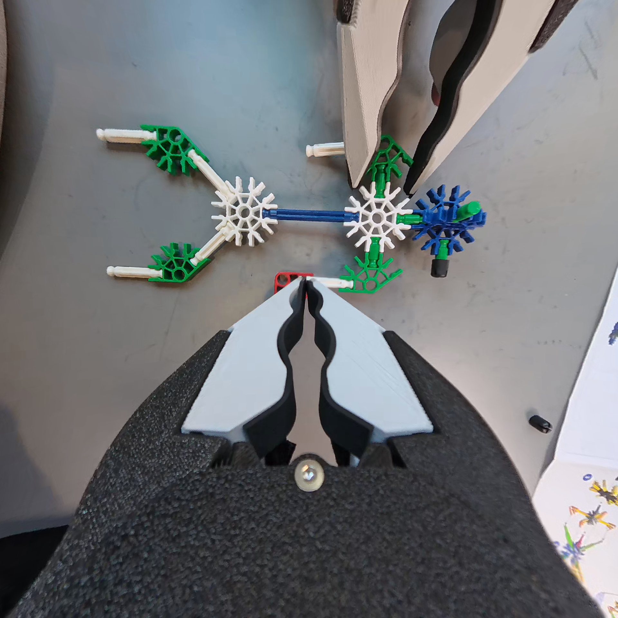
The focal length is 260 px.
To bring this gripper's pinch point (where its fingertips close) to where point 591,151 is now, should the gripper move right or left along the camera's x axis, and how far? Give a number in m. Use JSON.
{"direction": "right", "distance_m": 0.176}

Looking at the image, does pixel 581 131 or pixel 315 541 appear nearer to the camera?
pixel 315 541

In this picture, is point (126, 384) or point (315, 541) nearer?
point (315, 541)

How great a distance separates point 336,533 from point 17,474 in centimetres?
25.5

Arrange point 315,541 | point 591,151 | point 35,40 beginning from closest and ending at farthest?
point 315,541 → point 35,40 → point 591,151

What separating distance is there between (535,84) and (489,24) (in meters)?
0.097

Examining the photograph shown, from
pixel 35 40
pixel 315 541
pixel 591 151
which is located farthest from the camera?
pixel 591 151

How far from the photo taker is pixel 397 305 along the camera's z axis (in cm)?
17.2

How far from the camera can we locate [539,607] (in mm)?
37

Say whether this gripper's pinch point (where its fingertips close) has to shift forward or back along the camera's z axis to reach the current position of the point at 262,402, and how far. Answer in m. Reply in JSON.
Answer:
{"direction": "back", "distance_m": 0.082}

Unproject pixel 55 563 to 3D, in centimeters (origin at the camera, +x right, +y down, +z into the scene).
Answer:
(-4.3, 4.3, 4.4)

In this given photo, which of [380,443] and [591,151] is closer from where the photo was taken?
[380,443]

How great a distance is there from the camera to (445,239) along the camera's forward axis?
0.474 ft

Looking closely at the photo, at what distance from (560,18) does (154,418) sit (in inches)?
7.35

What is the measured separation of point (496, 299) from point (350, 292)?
102 mm

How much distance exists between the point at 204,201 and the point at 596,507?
1.198ft

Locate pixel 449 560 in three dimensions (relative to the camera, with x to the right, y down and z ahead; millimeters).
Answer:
(22, 40, 41)

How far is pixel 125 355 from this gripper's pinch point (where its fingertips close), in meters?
0.129

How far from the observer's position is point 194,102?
14.8cm

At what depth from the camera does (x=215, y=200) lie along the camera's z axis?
15.7cm

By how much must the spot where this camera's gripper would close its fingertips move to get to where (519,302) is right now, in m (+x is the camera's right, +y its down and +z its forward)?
(0.142, 0.010, 0.022)

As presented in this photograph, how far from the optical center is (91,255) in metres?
0.158

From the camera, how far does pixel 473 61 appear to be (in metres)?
0.101

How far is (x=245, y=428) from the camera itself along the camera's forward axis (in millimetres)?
64

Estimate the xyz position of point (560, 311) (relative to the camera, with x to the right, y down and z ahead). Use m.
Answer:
(0.172, 0.001, 0.177)

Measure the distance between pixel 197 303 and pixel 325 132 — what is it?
0.130 metres

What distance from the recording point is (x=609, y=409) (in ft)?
0.623
